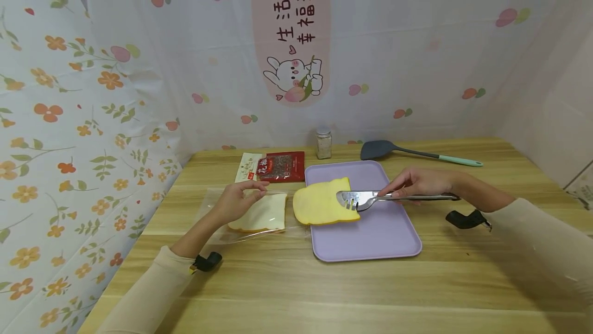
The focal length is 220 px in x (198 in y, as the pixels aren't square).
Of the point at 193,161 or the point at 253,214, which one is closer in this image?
the point at 253,214

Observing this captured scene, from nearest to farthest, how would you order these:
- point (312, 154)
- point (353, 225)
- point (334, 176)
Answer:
point (353, 225)
point (334, 176)
point (312, 154)

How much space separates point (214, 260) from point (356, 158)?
1.593 ft

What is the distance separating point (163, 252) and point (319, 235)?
295 mm

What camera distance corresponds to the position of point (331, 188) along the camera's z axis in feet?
1.64

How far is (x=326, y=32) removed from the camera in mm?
468

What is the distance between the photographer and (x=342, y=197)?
48.4 cm

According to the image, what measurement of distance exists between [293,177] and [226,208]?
0.24 metres

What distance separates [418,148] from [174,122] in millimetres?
707

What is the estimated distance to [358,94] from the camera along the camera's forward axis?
1.903 feet

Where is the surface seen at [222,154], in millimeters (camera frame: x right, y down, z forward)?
(-242, -50, 744)

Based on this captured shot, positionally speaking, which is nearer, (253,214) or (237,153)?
(253,214)

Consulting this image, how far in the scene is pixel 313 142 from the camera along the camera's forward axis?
0.72m

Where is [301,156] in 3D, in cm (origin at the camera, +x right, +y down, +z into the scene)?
(2.5, -4.1, 68.8)

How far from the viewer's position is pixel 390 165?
60.7 centimetres

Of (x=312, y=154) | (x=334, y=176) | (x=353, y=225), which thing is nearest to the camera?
(x=353, y=225)

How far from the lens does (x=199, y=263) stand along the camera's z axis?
41.4 cm

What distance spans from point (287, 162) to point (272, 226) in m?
0.24

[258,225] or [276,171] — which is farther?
[276,171]

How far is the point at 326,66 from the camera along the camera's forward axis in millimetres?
521

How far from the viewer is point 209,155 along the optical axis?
2.453 ft

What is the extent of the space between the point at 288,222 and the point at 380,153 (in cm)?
36.1

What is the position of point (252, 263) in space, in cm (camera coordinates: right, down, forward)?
(-8.4, 22.0, 44.9)
